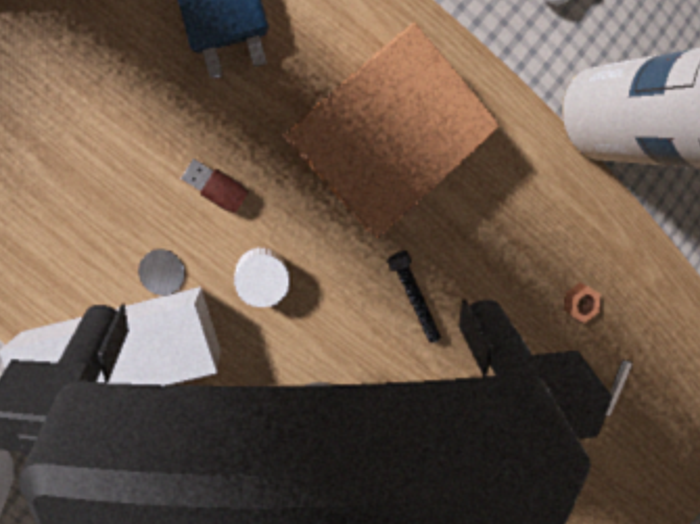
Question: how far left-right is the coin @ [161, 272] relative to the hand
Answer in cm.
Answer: I'd say 6.6 cm left.

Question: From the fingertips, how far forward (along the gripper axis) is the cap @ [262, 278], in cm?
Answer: Approximately 8.9 cm.

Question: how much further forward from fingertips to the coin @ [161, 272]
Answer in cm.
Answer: It's 10.3 cm.

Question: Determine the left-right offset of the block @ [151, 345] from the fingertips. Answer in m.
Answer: Maybe 0.067 m left.

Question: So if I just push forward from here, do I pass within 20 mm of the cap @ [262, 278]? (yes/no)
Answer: no

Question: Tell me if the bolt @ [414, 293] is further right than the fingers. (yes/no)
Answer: yes

